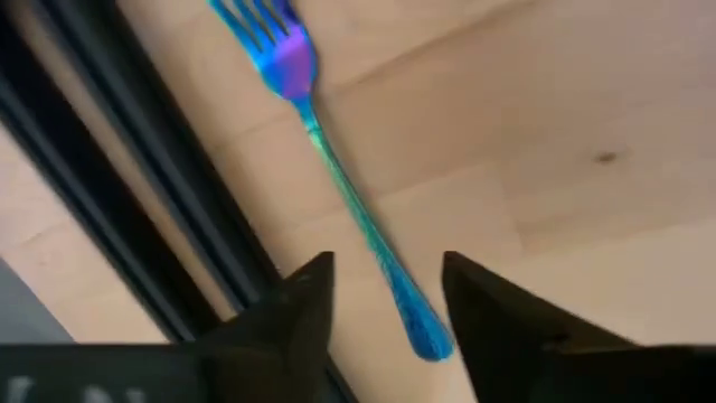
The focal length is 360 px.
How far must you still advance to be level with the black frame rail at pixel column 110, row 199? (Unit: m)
The approach-axis offset between the TCP and the black frame rail at pixel column 110, row 199 is 0.061 m.
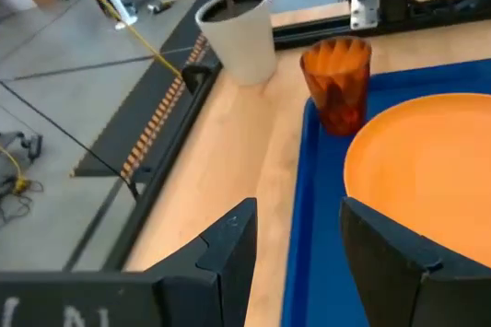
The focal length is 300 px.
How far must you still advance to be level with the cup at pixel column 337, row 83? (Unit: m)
The approach-axis offset between the TCP and the cup at pixel column 337, row 83 is 0.285 m.
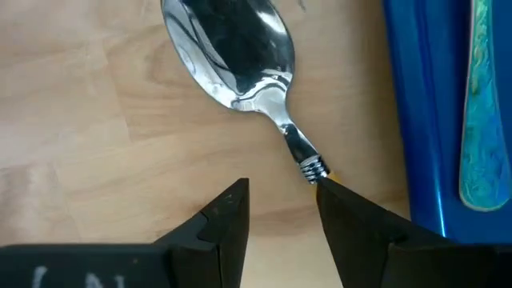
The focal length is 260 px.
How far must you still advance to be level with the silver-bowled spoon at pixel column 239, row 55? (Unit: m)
The approach-axis offset between the TCP and the silver-bowled spoon at pixel column 239, row 55 is 0.019 m.
